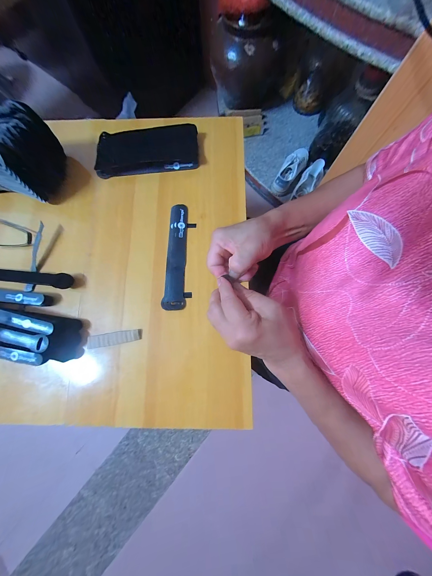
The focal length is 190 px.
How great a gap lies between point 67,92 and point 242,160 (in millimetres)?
1467

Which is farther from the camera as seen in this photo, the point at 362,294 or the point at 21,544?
the point at 21,544

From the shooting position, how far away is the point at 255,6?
607 mm

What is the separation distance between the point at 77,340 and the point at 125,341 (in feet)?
0.260

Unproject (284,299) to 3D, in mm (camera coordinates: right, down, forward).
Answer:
(116, 20, 324)

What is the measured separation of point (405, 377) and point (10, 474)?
4.702ft

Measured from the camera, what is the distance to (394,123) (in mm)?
397

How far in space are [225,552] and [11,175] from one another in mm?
1648

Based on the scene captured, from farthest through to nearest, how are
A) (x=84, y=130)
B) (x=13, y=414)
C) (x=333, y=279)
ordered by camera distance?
(x=84, y=130) > (x=13, y=414) > (x=333, y=279)

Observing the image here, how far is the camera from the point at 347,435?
0.695ft

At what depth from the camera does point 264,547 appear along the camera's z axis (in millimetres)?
885

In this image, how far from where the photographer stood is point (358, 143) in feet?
1.510

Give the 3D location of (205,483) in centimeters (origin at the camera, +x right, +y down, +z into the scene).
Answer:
(-6.2, 120.8, 117.8)

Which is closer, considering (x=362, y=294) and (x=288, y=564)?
(x=362, y=294)

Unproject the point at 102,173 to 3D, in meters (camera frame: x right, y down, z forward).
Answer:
(-0.222, -0.225, 0.374)

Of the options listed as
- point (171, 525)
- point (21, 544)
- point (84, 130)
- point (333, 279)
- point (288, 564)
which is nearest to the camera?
point (333, 279)

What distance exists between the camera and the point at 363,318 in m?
0.168

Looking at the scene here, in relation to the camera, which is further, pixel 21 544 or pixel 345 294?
pixel 21 544

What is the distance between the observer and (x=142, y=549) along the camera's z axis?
0.957m

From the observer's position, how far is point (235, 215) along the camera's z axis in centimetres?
38.9

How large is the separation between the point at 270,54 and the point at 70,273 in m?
1.101

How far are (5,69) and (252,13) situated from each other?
1411mm

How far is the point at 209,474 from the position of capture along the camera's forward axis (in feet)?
4.008
